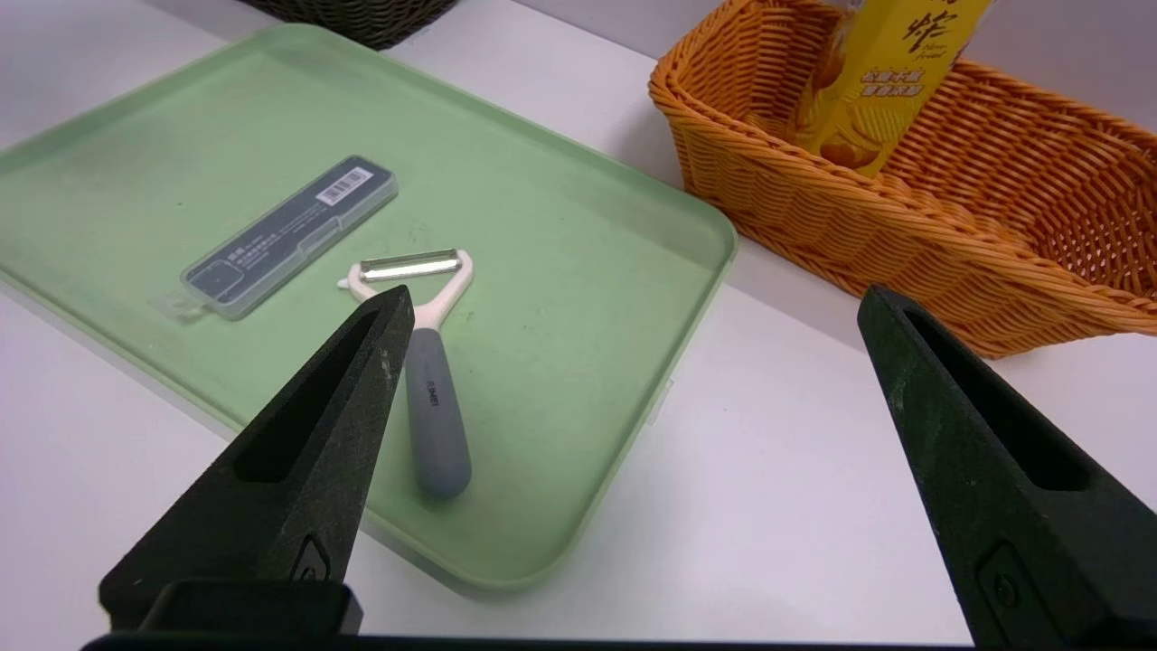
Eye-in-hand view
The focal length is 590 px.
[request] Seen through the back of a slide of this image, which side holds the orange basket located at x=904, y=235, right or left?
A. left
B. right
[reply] A.
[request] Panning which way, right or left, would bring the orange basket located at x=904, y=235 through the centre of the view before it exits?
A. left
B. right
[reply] B.
